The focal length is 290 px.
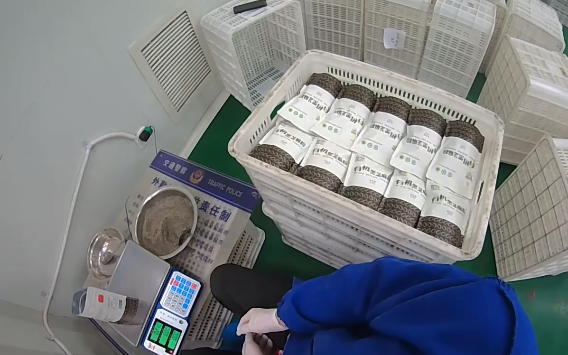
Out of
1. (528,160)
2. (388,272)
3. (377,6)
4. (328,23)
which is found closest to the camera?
(388,272)

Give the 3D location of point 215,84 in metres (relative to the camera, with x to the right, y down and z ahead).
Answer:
(-0.427, -0.574, 1.703)

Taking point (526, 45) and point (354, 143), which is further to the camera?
point (526, 45)

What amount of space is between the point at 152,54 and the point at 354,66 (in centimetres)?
96.2

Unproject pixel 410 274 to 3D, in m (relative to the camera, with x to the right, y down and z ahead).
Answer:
(0.152, 0.117, 0.316)

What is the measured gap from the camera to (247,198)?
39.90 inches

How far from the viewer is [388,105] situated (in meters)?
0.800

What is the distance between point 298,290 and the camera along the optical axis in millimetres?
543

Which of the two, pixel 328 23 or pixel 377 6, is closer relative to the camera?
pixel 377 6

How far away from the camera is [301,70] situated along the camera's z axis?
0.814 metres

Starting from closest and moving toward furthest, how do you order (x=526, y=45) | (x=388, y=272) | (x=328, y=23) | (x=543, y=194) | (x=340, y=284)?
(x=388, y=272), (x=340, y=284), (x=543, y=194), (x=526, y=45), (x=328, y=23)

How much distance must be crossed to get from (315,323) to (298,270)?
0.772 metres

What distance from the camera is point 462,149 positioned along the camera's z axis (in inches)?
26.06

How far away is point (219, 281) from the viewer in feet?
2.437

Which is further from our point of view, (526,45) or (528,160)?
(526,45)

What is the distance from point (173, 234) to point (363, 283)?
0.735m

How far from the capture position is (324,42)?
1788 millimetres

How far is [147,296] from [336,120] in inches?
30.38

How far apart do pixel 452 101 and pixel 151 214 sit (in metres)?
1.026

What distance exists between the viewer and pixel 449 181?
0.656 meters

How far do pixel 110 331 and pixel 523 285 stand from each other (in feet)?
5.746

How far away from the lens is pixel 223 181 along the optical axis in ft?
3.504

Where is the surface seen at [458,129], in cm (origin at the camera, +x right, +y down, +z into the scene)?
(48.2, -14.2, 70.0)
